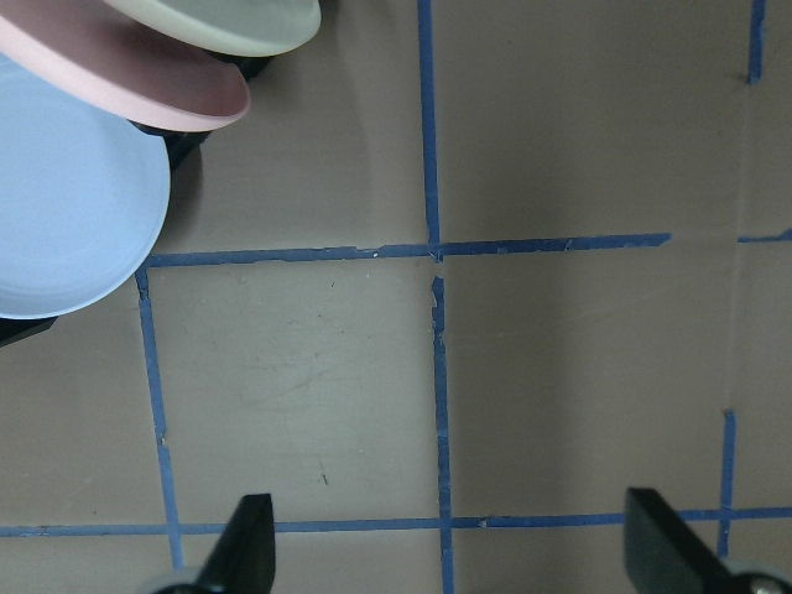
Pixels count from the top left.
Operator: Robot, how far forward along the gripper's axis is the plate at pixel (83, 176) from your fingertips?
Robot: The plate at pixel (83, 176): 11.2 in.
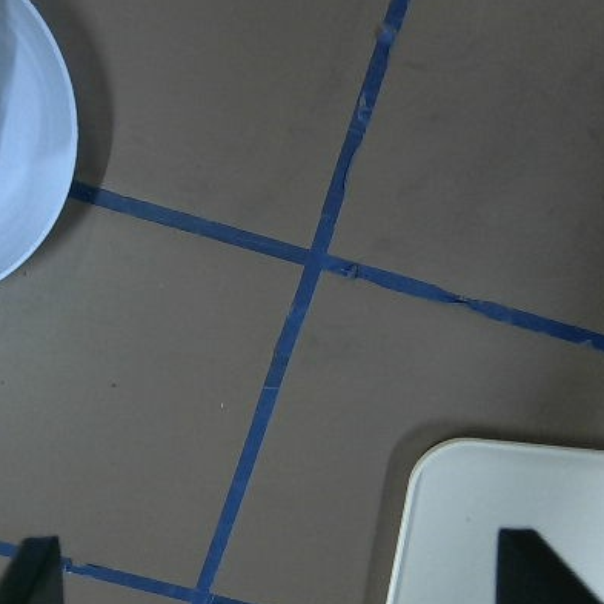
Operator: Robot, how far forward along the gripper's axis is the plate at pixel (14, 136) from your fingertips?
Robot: The plate at pixel (14, 136): 10.0 in.
